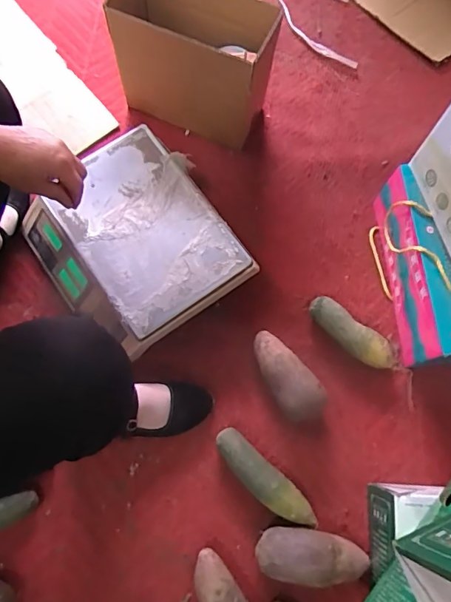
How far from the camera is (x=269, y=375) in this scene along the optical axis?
774mm

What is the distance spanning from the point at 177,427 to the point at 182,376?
9.9 centimetres

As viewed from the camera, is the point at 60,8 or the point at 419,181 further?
the point at 60,8

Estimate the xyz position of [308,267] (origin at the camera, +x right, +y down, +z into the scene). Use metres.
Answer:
(0.165, -0.067, 0.896)

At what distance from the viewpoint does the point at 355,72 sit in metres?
1.039

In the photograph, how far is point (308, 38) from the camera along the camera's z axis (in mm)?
1059

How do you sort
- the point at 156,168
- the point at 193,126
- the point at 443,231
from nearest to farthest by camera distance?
1. the point at 443,231
2. the point at 156,168
3. the point at 193,126

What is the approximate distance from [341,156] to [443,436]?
581mm

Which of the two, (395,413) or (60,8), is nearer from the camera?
(395,413)

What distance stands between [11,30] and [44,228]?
545 millimetres

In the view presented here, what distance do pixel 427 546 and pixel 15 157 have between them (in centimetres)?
58.2

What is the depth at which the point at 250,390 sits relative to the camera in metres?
0.821

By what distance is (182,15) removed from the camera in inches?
33.89

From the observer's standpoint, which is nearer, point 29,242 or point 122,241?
point 122,241

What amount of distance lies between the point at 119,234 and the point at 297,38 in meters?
0.673

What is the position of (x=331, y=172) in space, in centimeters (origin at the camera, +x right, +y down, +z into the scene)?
(22.2, -26.8, 94.4)

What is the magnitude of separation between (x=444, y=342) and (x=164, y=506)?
0.530 metres

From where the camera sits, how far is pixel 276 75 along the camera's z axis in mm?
1042

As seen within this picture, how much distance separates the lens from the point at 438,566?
0.413 m

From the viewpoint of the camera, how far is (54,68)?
38.86 inches

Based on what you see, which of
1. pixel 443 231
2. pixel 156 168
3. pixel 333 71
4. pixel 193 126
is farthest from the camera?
pixel 333 71

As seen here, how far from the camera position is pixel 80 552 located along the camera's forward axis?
2.389 ft

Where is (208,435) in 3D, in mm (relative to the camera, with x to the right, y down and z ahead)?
(-29, 238, 801)
